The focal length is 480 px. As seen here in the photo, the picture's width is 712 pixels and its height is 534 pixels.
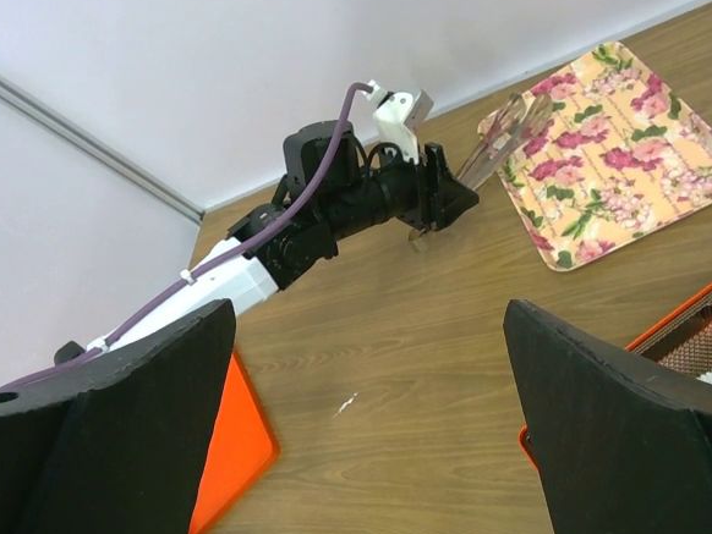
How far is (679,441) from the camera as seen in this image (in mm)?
64

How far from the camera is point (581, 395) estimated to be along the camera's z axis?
0.093 meters

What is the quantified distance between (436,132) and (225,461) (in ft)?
1.993

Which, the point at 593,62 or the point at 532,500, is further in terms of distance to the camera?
the point at 593,62

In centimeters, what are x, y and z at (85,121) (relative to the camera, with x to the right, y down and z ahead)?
(-53.8, -28.9, 95.8)

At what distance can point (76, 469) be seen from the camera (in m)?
0.074

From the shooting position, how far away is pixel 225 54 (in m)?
0.780

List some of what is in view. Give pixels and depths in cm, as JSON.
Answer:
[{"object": "orange lid", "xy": [220, 458], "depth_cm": 71.8}]

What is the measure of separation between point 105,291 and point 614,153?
91.4 centimetres

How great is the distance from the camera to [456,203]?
0.570 m

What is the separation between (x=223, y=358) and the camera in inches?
5.24

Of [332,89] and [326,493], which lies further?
[332,89]

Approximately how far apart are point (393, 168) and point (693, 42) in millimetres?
412

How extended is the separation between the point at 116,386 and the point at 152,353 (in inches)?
0.50

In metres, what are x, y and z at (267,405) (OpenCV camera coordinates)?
(-0.134, 0.210, 0.722)

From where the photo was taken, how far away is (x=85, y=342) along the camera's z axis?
2.962 ft

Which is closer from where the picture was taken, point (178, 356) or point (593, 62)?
point (178, 356)

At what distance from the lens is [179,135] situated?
0.963 m
